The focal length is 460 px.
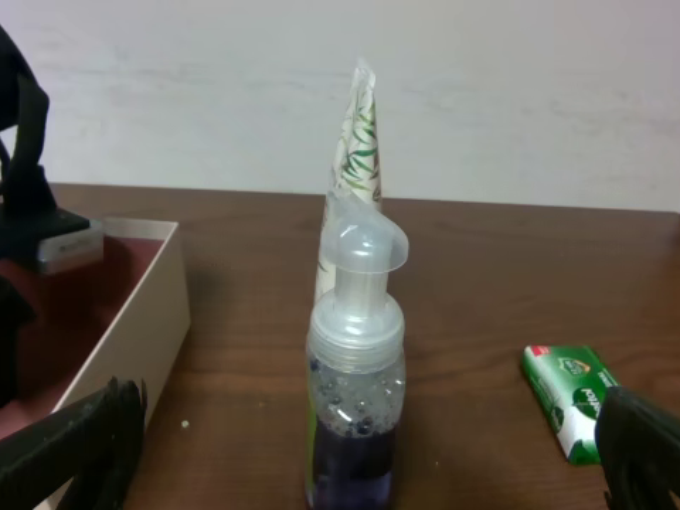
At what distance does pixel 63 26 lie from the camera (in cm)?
50.5

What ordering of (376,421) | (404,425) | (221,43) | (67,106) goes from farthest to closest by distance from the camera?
1. (67,106)
2. (221,43)
3. (404,425)
4. (376,421)

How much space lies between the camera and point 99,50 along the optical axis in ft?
1.702

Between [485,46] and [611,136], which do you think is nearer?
[485,46]

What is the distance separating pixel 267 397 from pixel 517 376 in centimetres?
19.0

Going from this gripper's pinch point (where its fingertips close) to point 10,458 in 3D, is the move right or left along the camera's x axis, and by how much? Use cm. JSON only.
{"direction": "left", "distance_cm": 5.1}

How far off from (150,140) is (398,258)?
1.606 feet

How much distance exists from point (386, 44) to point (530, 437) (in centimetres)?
42.9

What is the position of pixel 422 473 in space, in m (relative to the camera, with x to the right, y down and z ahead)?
(0.050, 0.132, 0.275)

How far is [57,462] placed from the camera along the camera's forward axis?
0.242 ft

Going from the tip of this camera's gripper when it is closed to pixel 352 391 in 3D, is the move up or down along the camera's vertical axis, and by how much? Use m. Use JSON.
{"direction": "down", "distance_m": 0.021}

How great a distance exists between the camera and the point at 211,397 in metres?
0.318

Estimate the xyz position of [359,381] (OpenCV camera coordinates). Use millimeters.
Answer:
(8, 52, 187)

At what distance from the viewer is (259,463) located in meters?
0.277

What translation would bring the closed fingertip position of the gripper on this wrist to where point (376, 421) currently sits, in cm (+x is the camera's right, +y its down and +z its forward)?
(1.0, 3.5, 9.6)

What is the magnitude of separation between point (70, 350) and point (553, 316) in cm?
39.7

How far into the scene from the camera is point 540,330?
39.5cm

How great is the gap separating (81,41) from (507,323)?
21.02 inches

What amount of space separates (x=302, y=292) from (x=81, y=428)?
34.9 centimetres

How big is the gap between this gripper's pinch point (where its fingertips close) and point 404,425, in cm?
22.7

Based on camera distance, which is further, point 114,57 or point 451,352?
point 114,57

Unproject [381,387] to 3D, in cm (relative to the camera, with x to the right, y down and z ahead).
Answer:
(1.7, 5.4, 18.8)

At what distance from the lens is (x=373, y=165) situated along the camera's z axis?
25.4 cm

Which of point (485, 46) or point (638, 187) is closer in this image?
point (485, 46)

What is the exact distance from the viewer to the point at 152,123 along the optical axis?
1.851ft

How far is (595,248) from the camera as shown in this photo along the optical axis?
531 millimetres

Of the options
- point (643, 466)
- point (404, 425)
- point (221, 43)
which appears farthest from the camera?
point (221, 43)
